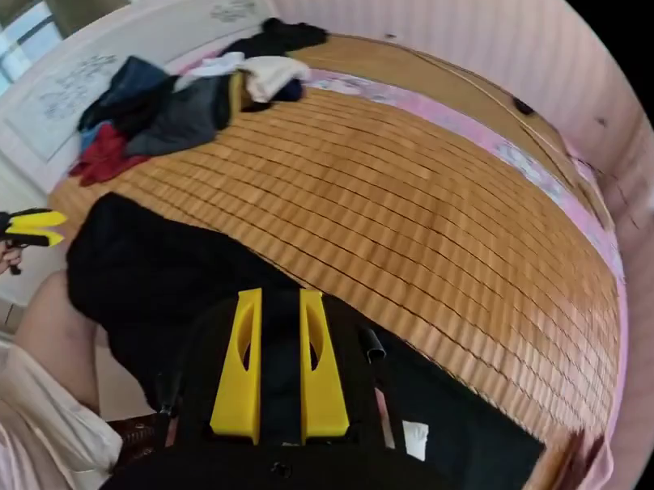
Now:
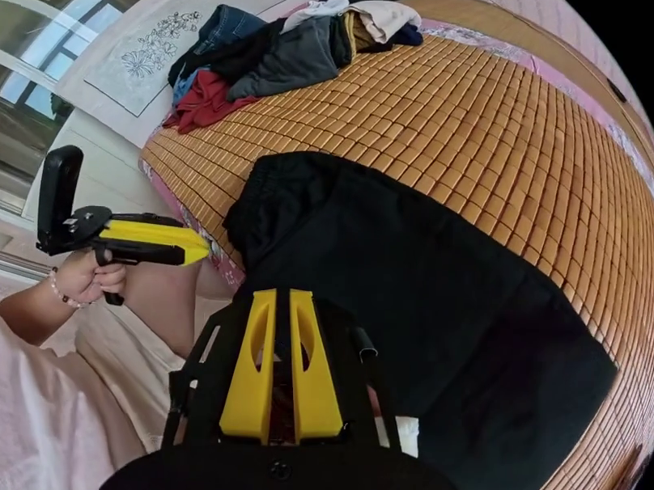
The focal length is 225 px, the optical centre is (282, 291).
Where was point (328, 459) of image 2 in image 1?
on the gripper
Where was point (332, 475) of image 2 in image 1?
on the gripper
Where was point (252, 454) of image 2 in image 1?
on the gripper
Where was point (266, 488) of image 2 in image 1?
on the gripper
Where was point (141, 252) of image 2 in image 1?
moved
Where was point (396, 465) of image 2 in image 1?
on the gripper
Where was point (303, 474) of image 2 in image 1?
on the gripper
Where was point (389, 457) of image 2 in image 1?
on the gripper
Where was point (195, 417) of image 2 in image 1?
on the gripper
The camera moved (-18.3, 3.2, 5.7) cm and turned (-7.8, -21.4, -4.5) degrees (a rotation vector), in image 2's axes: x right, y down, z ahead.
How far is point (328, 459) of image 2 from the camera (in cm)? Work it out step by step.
In image 1: it moves with the camera, so can't triangulate
Depth ≈ 4.5 cm
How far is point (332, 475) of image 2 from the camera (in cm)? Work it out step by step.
In image 1: it moves with the camera, so can't triangulate
Depth ≈ 4.2 cm
